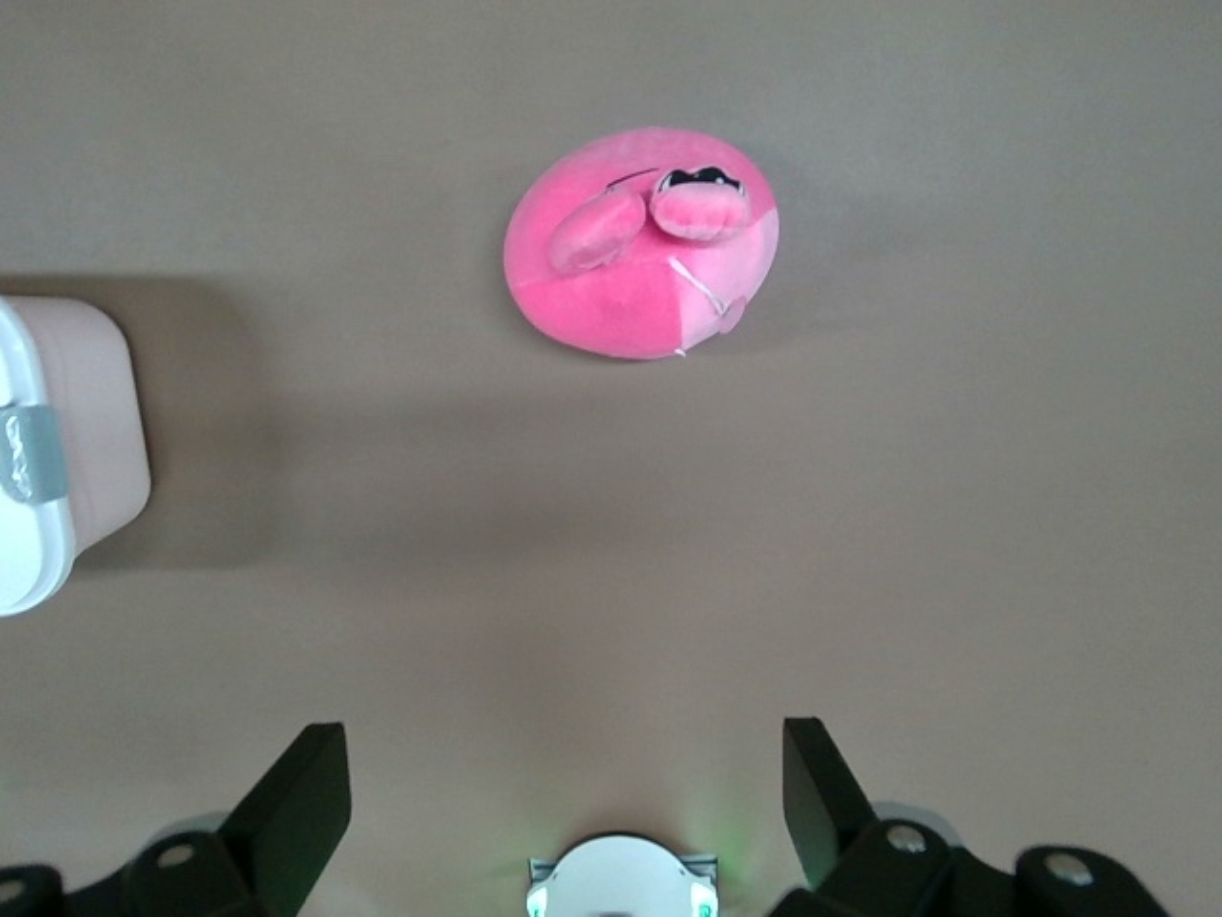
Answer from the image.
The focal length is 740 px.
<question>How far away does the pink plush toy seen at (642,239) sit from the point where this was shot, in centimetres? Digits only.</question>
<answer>42.7</answer>
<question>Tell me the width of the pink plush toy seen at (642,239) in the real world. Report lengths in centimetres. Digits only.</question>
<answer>18.2</answer>
